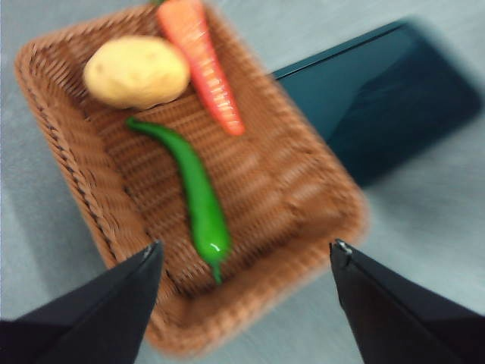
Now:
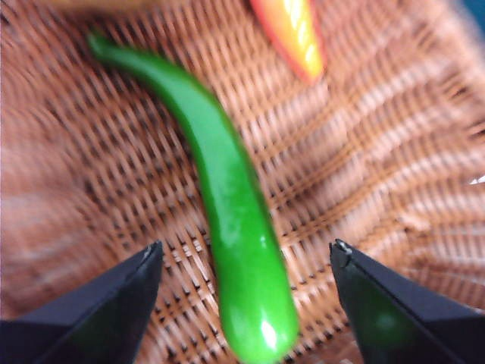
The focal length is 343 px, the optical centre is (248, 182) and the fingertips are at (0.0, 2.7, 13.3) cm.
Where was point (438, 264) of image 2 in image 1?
[307, 224]
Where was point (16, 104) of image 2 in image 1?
[95, 150]
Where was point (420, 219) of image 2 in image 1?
[297, 203]
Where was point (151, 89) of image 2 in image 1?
[159, 142]
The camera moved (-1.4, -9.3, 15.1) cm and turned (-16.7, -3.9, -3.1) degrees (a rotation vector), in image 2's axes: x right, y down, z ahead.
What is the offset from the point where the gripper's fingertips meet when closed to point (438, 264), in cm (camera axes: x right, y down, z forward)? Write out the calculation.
Same point in image 1: (307, 224)
Lens distortion: small
Without the rotation = (307, 224) rotated by (16.7, 3.9, 3.1) degrees = (332, 127)
Disparity in y = 127 − 264 = -137 px
Pixels from centre = 127 − 182 = -55 px
Depth = (focal length × move down − pixels from centre × move ahead) ÷ disparity = (343 × (-9.3) − (-55) × 15.1) ÷ (-137) = (-3189.9 − (-830.5)) ÷ (-137) = -2359.4 ÷ (-137) = 17.2 cm
Right of the camera = (x − centre x) × depth ÷ focal length = (438 − 248) × 17.2 ÷ 343 = 9.5 cm
Down from the camera = (y − centre y) × depth ÷ focal length = (264 − 182) × 17.2 ÷ 343 = 4.1 cm
Offset = (right, down, depth) − fingertips = (9.5, 4.1, 17.2) − (0.0, 2.7, 13.3) = (9.5, 1.4, 3.9) cm
Is that point where the fingertips would close? no
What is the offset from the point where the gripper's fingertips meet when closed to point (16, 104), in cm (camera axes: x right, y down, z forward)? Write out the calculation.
Same point in image 1: (95, 150)
Lens distortion: small
Without the rotation = (95, 150) rotated by (16.7, 3.9, 3.1) degrees = (117, 37)
Disparity in x = 117 − 16 = 101 px
Pixels from centre = 117 − 248 = -131 px
Depth = (focal length × move right − pixels from centre × move ahead) ÷ disparity = (343 × (-1.4) − (-131) × 15.1) ÷ 101 = (-480.2 − (-1978.1)) ÷ 101 = 1497.9 ÷ 101 = 14.8 cm
Right of the camera = (x − centre x) × depth ÷ focal length = (16 − 248) × 14.8 ÷ 343 = -10.0 cm
Down from the camera = (y − centre y) × depth ÷ focal length = (104 − 182) × 14.8 ÷ 343 = -3.4 cm
Offset = (right, down, depth) − fingertips = (-10.0, -3.4, 14.8) − (0.0, 2.7, 13.3) = (-10.0, -6.1, 1.5) cm
Is that point where the fingertips would close? no
